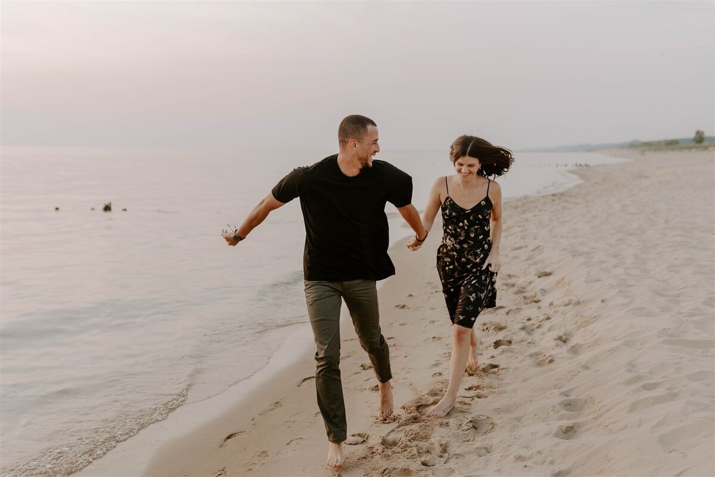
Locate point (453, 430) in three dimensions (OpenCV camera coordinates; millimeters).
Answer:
(662, 1329, 3605)

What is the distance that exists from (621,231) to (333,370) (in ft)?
27.7

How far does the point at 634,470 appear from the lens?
108 inches

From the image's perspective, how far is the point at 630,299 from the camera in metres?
5.58

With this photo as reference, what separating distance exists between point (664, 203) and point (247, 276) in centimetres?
1175

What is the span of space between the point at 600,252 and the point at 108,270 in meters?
9.91

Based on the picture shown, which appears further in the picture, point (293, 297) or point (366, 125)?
point (293, 297)

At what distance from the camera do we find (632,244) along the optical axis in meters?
8.55

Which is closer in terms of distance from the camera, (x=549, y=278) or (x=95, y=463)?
(x=95, y=463)

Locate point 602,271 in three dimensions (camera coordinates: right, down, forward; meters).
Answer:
(3.23, 0.44, 6.86)

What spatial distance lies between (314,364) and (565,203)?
14747 millimetres

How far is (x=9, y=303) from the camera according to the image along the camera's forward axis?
893 centimetres

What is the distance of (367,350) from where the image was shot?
3.86 metres

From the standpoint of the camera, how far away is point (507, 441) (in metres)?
3.38

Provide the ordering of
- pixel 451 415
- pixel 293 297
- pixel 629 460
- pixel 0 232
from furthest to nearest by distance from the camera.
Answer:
pixel 0 232 → pixel 293 297 → pixel 451 415 → pixel 629 460

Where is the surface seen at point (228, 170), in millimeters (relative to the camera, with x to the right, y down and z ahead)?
(-16815, -8893, 67938)

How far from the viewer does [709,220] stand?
10.7 m

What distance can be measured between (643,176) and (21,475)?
109 feet

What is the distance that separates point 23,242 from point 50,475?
557 inches

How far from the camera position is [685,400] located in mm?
3311

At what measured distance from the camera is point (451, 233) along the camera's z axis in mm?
4156

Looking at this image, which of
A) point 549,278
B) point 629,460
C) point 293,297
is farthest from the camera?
point 293,297

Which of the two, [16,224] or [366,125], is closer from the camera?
[366,125]
